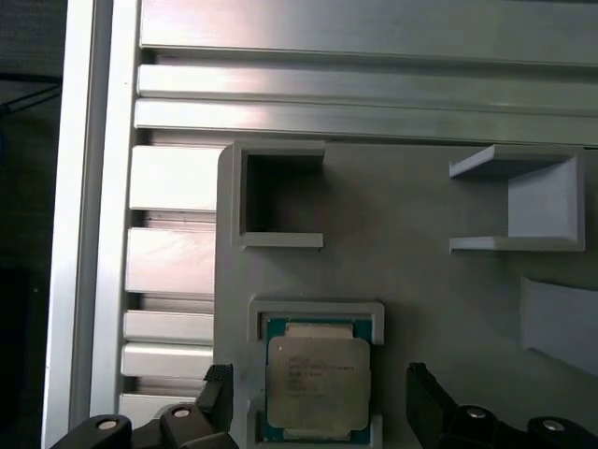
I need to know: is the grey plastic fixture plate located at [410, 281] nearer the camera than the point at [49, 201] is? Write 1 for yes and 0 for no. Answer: 1
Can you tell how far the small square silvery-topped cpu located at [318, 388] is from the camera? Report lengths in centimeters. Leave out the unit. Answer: 15.3
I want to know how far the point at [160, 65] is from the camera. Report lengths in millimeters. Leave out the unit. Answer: 182
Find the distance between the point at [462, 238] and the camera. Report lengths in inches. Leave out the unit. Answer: 6.7
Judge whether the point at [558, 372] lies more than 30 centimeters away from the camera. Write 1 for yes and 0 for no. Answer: 0
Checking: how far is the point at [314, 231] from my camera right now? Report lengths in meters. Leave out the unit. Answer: 0.171
